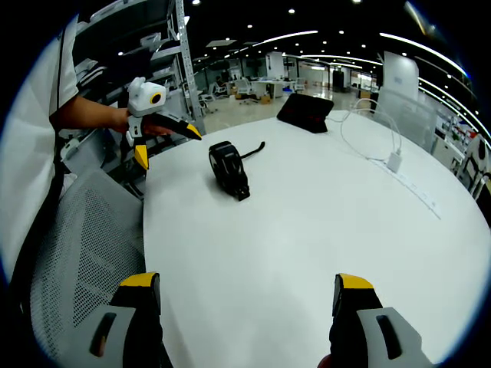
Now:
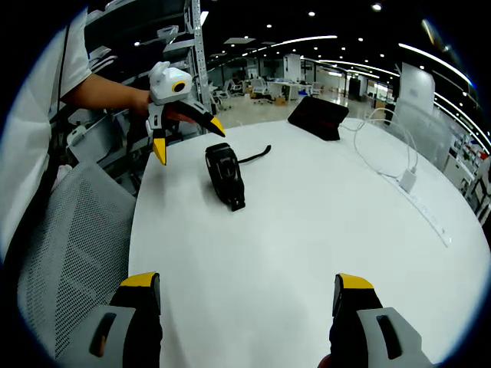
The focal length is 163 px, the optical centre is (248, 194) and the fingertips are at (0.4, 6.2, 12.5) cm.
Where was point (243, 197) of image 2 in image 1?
[247, 187]
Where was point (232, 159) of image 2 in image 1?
[235, 154]
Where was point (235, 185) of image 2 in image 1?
[240, 178]
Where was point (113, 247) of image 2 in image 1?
[126, 251]
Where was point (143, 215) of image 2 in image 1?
[153, 215]
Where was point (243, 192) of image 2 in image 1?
[247, 184]
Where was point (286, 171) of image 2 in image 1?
[282, 163]
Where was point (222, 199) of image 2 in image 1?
[228, 192]
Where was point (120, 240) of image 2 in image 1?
[132, 243]
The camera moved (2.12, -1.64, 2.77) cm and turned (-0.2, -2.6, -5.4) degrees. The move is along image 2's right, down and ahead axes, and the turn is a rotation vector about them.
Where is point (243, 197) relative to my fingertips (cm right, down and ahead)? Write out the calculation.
Match in image 1: (247, 187)
Lens distortion: small
With the camera's turn undone = (247, 187) rotated by (0.2, 2.6, 5.4) degrees = (255, 187)
Shift in x = 255 - 243 = 12 px
Pixels from centre = 255 - 248 = 7 px
Depth = (focal length * move right - pixels from centre * move ahead) / shift = (163 * 2.12 - 7 * 2.77) / 12 = (345.56 - 19.39) / 12 = 326.17 / 12 = 27.2 cm
Right of the camera = (x - centre x) * depth / focal length = (243 - 248) * 27.2 / 163 = -0.8 cm
Down from the camera = (y - centre y) * depth / focal length = (197 - 194) * 27.2 / 163 = 0.5 cm
Offset = (right, down, depth) - fingertips = (-0.8, 0.5, 27.2) - (0.4, 6.2, 12.5) = (-1.2, -5.7, 14.7) cm
Between the fingers? no
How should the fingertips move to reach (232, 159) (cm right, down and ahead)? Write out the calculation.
Match in image 1: (235, 154)
Lens distortion: small
With the camera's turn undone = (235, 154) rotated by (0.2, 2.6, 5.4) degrees = (246, 153)
Shift in x = 246 - 232 = 14 px
Pixels from centre = 246 - 248 = -2 px
Depth = (focal length * move right - pixels from centre * move ahead) / shift = (163 * 2.12 - (-2) * 2.77) / 14 = (345.56 - (-5.54)) / 14 = 351.1 / 14 = 25.1 cm
Right of the camera ≈ -2.5 cm
Down from the camera ≈ -5.7 cm
Offset = (right, down, depth) - fingertips = (-2.5, -5.7, 25.1) - (0.4, 6.2, 12.5) = (-2.9, -11.9, 12.6) cm
Between the fingers? no
